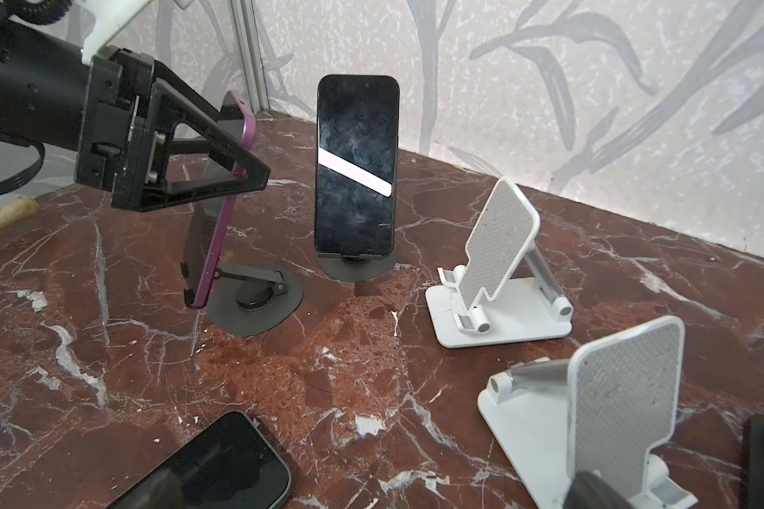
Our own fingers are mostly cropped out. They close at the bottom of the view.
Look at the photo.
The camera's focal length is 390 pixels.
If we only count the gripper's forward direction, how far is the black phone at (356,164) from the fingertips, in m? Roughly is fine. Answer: roughly 0.28 m
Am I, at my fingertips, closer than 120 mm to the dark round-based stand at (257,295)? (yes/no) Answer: no
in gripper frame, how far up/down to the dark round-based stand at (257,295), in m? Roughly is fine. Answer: down by 0.09 m
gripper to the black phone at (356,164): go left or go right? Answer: left
